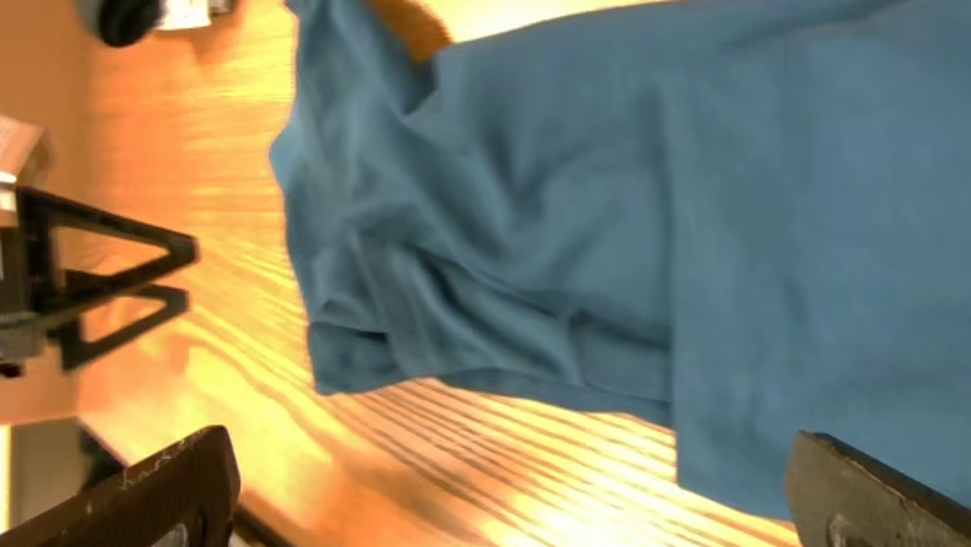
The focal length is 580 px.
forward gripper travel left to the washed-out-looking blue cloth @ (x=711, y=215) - 6.3 inches
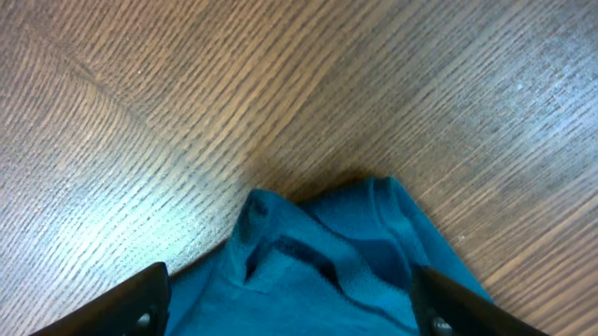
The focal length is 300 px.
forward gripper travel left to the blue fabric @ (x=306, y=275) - 0.9 inches
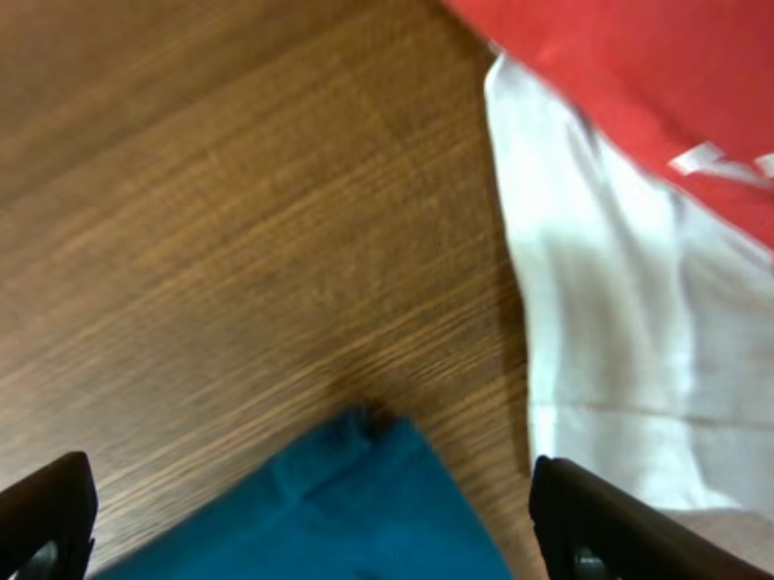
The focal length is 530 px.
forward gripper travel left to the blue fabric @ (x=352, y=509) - 1.4 inches
